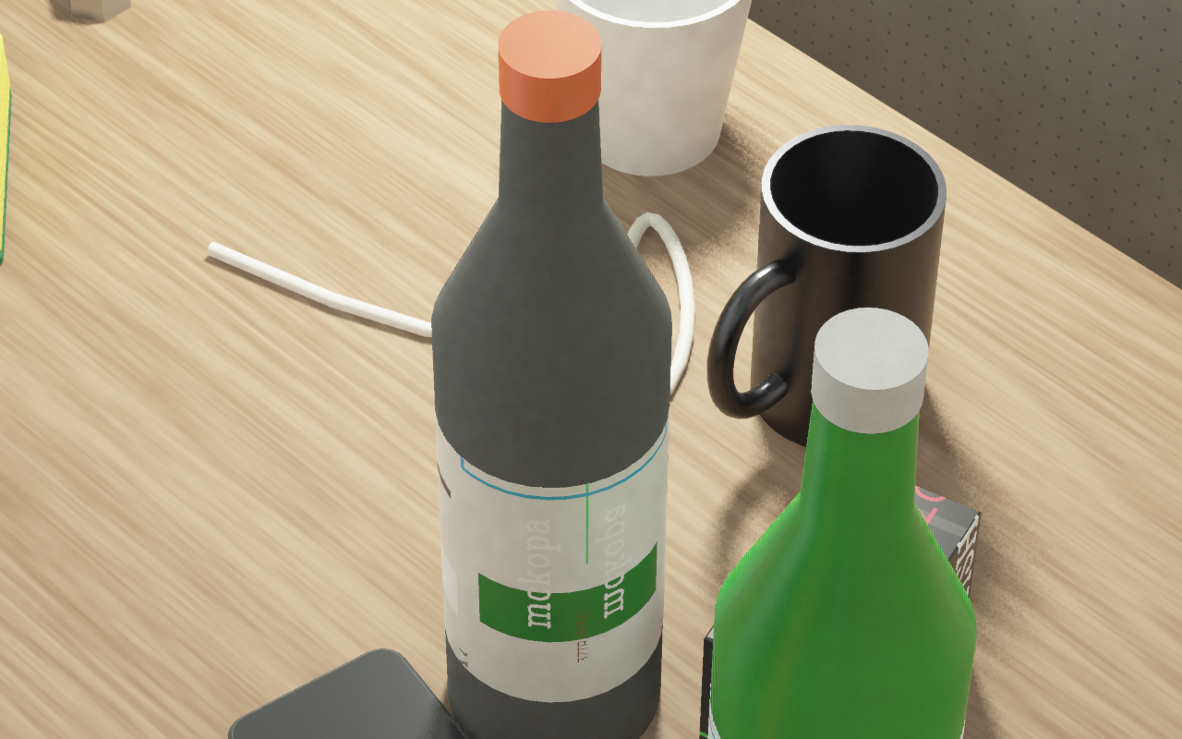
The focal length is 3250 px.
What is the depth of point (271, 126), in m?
1.361
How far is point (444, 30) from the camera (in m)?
1.404
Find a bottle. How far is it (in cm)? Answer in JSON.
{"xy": [849, 569], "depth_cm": 89.5}
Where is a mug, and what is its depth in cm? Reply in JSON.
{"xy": [825, 278], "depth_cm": 117.1}
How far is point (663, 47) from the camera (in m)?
1.276
